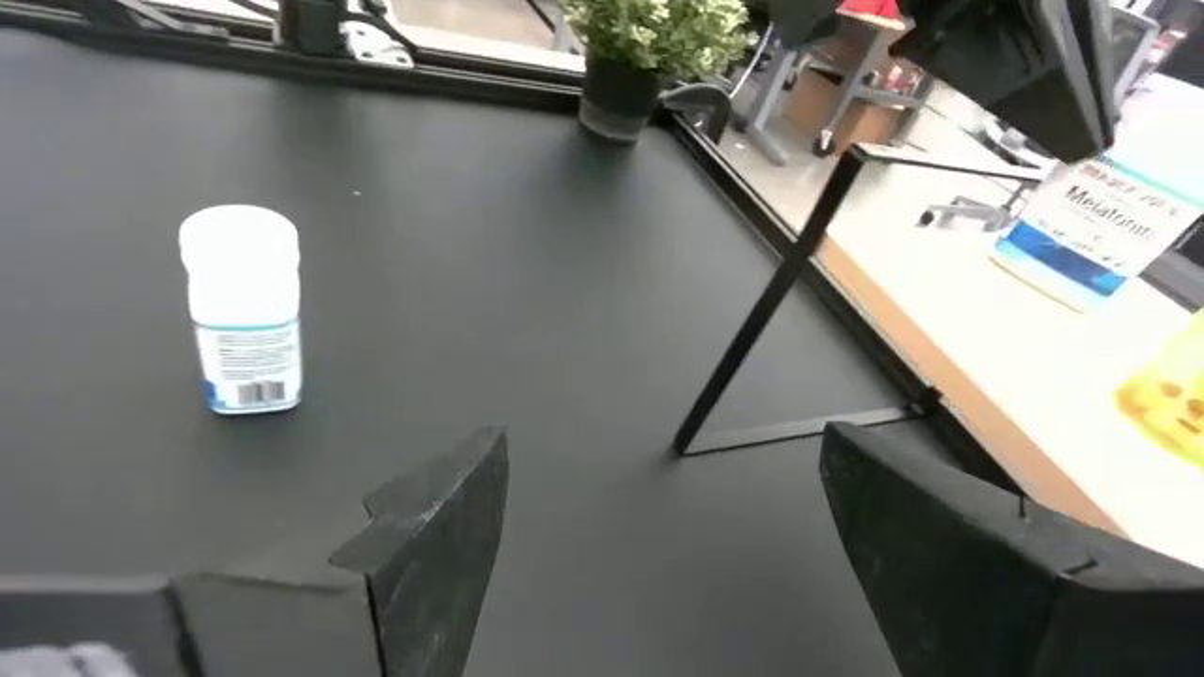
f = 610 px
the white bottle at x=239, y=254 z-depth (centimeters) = 23.2
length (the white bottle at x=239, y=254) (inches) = 3.6
